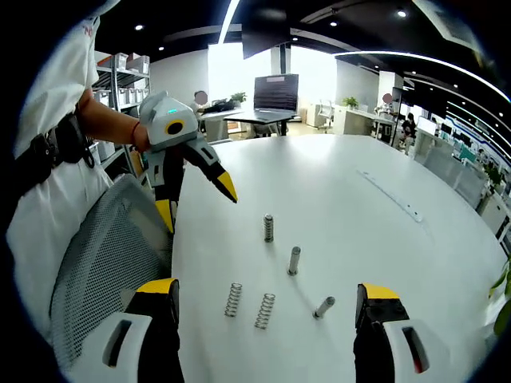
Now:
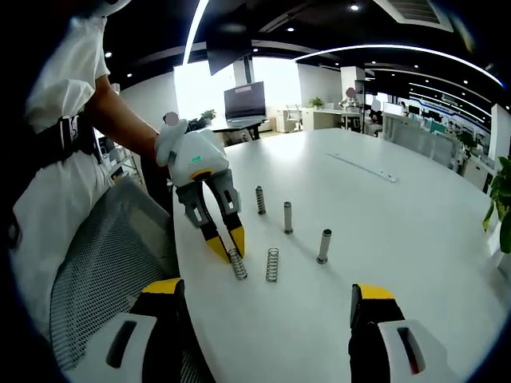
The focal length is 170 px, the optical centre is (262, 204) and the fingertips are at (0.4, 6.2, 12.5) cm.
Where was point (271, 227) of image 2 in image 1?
[275, 261]
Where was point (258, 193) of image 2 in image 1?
[267, 222]
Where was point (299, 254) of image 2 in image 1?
[296, 302]
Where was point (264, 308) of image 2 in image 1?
[247, 352]
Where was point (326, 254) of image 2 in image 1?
[324, 312]
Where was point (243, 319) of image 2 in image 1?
[224, 357]
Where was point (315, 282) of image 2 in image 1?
[308, 338]
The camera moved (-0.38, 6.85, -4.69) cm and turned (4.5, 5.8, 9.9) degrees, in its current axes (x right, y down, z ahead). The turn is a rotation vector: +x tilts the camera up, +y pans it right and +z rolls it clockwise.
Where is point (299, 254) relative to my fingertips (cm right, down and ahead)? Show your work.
Same point in image 1: (296, 302)
Lens distortion: too large to triangulate
Estimated depth ~ 24.4 cm
Right of the camera ~ 5.4 cm
Down from the camera ~ 7.7 cm
From the fingertips = (right, down, depth) - fingertips = (5.4, 7.7, 24.4) - (0.4, 6.2, 12.5) = (5.0, 1.5, 11.9) cm
Between the fingers? no
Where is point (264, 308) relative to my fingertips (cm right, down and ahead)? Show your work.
Same point in image 1: (247, 352)
Lens distortion: too large to triangulate
Estimated depth ~ 17.9 cm
Right of the camera ~ 0.2 cm
Down from the camera ~ 12.7 cm
From the fingertips = (right, down, depth) - fingertips = (0.2, 12.7, 17.9) - (0.4, 6.2, 12.5) = (-0.2, 6.5, 5.4) cm
Between the fingers? no
